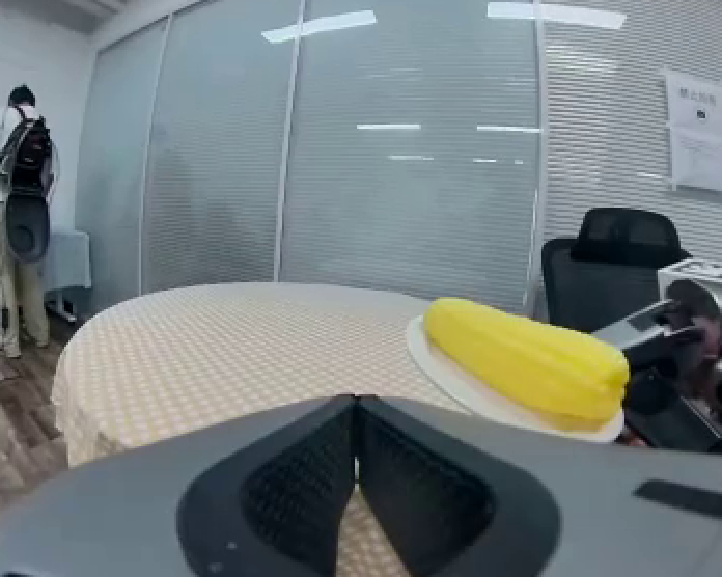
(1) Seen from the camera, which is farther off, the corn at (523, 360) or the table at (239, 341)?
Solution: the table
